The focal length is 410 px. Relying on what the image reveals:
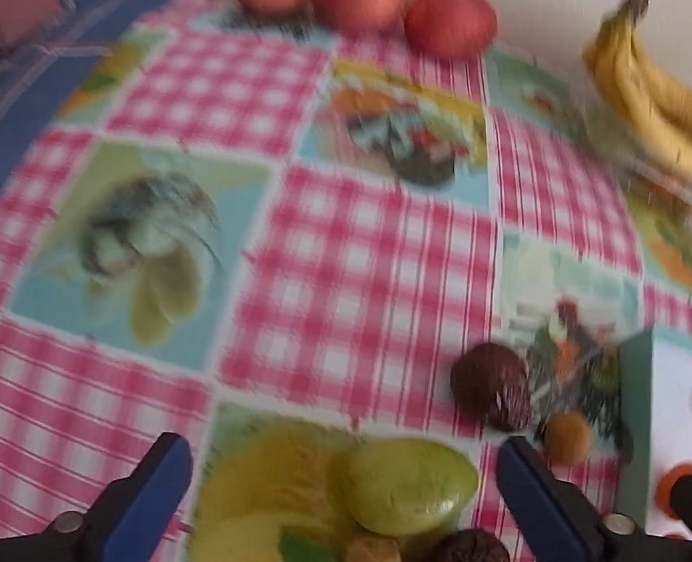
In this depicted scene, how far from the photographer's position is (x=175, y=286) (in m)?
0.175

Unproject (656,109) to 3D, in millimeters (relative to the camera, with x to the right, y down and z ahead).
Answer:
(233, -137, 224)

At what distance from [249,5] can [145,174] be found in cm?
19.4

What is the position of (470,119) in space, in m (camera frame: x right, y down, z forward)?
(0.086, -0.115, 0.263)

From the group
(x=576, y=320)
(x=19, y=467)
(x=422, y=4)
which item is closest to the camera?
(x=19, y=467)

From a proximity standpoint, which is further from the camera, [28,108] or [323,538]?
[28,108]

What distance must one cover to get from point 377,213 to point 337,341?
7.2 centimetres

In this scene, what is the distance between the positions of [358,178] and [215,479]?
163mm

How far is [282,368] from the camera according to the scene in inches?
6.60

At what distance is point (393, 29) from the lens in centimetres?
31.5

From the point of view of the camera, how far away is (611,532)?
0.189ft

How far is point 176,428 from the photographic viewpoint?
14.7cm

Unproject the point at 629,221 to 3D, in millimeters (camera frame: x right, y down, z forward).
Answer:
(213, -50, 253)

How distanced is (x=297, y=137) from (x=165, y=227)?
0.090 m

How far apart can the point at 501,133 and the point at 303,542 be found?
0.901 feet

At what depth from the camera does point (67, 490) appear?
4.89 inches

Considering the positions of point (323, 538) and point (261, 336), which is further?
point (261, 336)

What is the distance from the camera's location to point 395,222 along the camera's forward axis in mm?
210

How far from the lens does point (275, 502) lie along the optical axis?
0.142 meters

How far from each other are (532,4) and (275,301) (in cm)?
37.2

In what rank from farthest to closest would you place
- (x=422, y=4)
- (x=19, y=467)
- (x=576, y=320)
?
1. (x=422, y=4)
2. (x=576, y=320)
3. (x=19, y=467)

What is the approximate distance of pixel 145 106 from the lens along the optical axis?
0.715 feet

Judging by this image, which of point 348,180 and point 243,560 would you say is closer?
point 243,560
